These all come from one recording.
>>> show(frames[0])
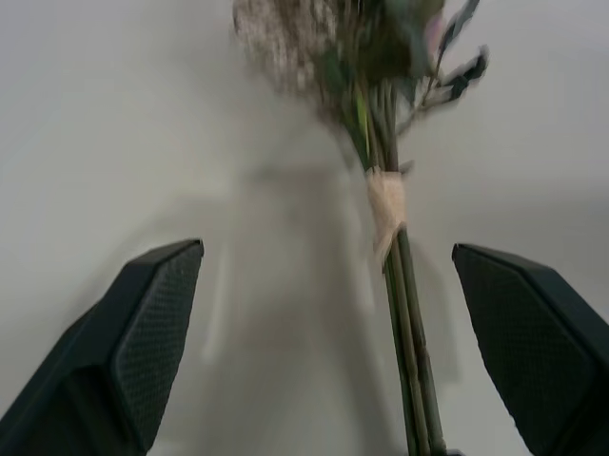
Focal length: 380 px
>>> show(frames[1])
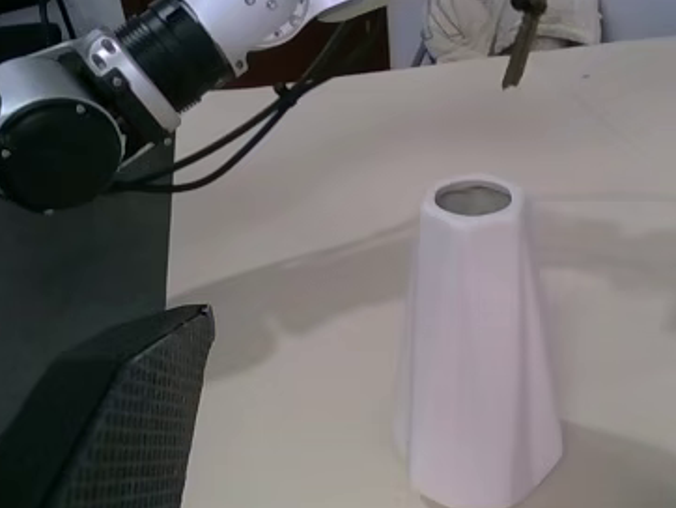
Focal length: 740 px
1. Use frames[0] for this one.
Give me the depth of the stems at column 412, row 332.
0.113 metres.
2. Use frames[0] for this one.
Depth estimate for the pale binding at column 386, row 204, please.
0.131 metres.
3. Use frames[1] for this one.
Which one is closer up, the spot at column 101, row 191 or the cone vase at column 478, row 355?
The cone vase at column 478, row 355.
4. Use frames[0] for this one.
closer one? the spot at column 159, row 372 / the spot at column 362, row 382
The spot at column 159, row 372.
